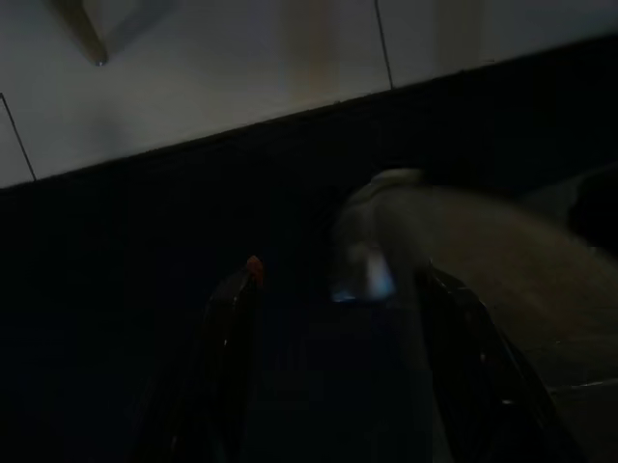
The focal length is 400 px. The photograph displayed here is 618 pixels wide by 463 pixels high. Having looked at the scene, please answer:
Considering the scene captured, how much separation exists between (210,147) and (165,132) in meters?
0.067

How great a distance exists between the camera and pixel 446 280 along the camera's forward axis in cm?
9.7

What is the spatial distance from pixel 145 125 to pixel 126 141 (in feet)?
0.118

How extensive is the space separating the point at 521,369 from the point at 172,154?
0.574 meters

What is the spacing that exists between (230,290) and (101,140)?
0.581m

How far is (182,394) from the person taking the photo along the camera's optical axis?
0.067 metres

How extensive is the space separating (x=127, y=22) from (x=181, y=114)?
0.473 feet

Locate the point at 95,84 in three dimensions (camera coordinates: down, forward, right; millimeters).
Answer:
(-208, 559, -310)

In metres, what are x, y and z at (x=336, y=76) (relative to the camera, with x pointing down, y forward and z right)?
(-0.228, 0.585, 0.036)

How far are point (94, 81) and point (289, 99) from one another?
0.912 ft

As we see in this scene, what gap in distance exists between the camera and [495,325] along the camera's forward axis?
0.269ft

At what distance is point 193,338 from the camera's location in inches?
3.06

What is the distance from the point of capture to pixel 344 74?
0.587 m

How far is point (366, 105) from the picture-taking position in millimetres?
585

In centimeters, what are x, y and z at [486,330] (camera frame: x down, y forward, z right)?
(2.0, 8.0, 3.5)

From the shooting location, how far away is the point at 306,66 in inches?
22.86

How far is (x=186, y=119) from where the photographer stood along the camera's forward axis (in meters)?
0.573

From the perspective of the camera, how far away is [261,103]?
57.9 centimetres
